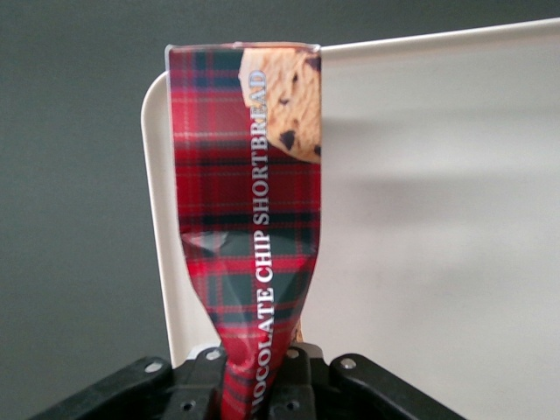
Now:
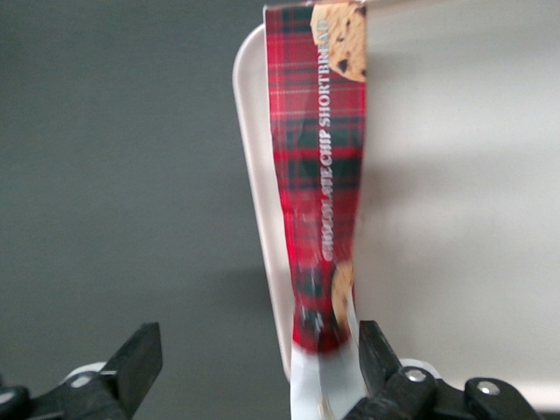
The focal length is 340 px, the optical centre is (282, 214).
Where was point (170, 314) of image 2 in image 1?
[95, 303]
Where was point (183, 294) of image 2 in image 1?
[108, 286]
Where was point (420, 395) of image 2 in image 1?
on the gripper
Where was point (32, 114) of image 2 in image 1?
out of view
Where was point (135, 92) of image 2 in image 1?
[79, 104]
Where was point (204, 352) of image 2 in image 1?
[122, 339]
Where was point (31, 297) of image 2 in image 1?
out of view
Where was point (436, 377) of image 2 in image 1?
on the gripper
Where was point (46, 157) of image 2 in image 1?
out of view
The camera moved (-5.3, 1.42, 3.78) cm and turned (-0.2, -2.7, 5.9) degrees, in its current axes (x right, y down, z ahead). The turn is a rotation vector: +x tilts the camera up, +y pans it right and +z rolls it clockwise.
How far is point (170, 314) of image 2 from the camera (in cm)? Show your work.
In image 1: (95, 303)
Lens distortion: small
Without the rotation = (95, 303) rotated by (0.2, 2.7, -5.9) degrees = (125, 317)
Shift in x = 125 - 170 = -45 px
Pixels from centre = 125 - 282 = -157 px
Depth = (focal length * move right - pixels from centre * move ahead) / shift = (340 * (-5.3) - (-157) * 3.78) / (-45) = (-1802 - (-593.46)) / (-45) = -1208.54 / (-45) = 26.9 cm
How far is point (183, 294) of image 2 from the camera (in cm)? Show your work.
In image 1: (108, 286)
Lens distortion: small
Without the rotation = (108, 286) rotated by (0.2, 2.7, -5.9) degrees = (136, 299)
Shift in x = 136 - 183 = -47 px
Pixels from centre = 136 - 282 = -146 px
Depth = (focal length * move right - pixels from centre * move ahead) / shift = (340 * (-5.3) - (-146) * 3.78) / (-47) = (-1802 - (-551.88)) / (-47) = -1250.12 / (-47) = 26.6 cm
